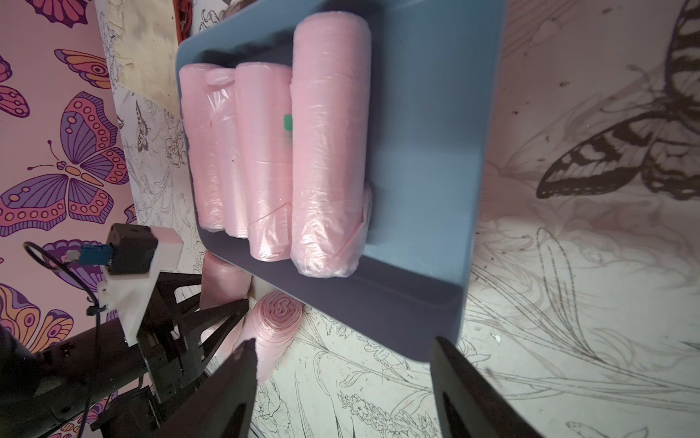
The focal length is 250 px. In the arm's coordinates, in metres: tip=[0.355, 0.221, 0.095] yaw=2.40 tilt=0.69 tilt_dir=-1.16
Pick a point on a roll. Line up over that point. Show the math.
Roll: at (331, 195)
Spot straight below the gripper: (424, 275)
Error right in the picture ≈ -0.043 m
Error up in the picture ≈ 0.050 m
Picture right, in the arm's axes = (cos(yaw), sin(yaw)) = (cos(2.40), sin(2.40)) = (-0.737, 0.675)
Picture up, in the arm's axes = (-sin(yaw), cos(yaw)) = (-0.675, -0.737)
Move = error right · picture right + error up · picture up = -0.043 · (-0.737, 0.675) + 0.050 · (-0.675, -0.737) = (-0.002, -0.066) m
Target = tip + move = (0.355, 0.221) + (-0.002, -0.066) = (0.353, 0.155) m
Distance to move = √((-0.002)² + (-0.066)²) = 0.066 m
Lined up already (within 0.02 m)? 0.066 ≥ 0.02, so no
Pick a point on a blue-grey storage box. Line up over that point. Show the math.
Blue-grey storage box: at (436, 40)
Spot straight below the gripper: (424, 275)
Error right in the picture ≈ 0.000 m
Error up in the picture ≈ 0.127 m
Picture right, in the arm's axes = (cos(yaw), sin(yaw)) = (cos(2.40), sin(2.40)) = (-0.737, 0.675)
Picture up, in the arm's axes = (-sin(yaw), cos(yaw)) = (-0.675, -0.737)
Move = error right · picture right + error up · picture up = 0.000 · (-0.737, 0.675) + 0.127 · (-0.675, -0.737) = (-0.086, -0.094) m
Target = tip + move = (0.355, 0.221) + (-0.086, -0.094) = (0.269, 0.127) m
Distance to move = √((-0.086)² + (-0.094)²) = 0.127 m
Lined up already (within 0.02 m)? 0.127 ≥ 0.02, so no
